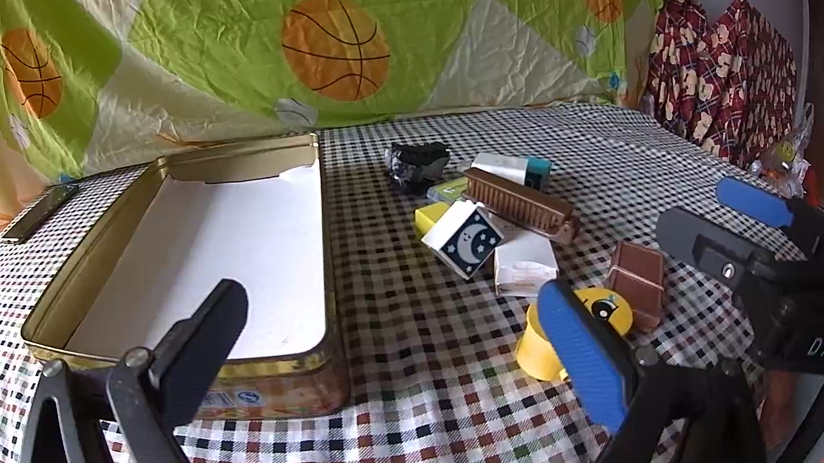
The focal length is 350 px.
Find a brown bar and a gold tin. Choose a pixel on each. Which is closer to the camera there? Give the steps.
Brown bar: pixel (526, 207), depth ~ 23.0 cm
Gold tin: pixel (307, 383), depth ~ 12.5 cm
Compare the depths: 12.5 < 23.0
Answer: gold tin
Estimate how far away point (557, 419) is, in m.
0.126
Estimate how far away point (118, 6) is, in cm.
33.3
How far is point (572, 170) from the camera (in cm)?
37.6
